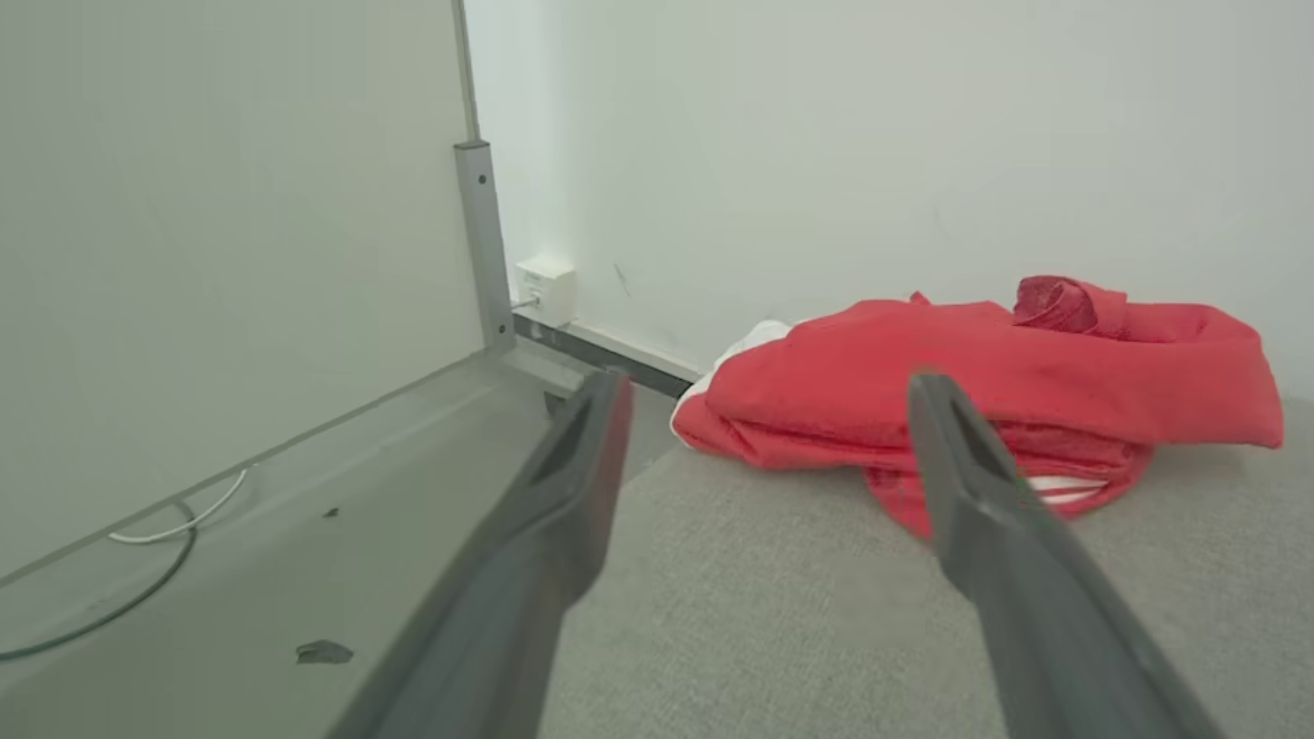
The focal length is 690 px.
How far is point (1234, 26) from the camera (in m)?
0.55
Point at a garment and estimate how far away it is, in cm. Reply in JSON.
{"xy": [1014, 382], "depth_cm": 31.6}
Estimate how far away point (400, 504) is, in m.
0.84
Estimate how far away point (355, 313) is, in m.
0.83
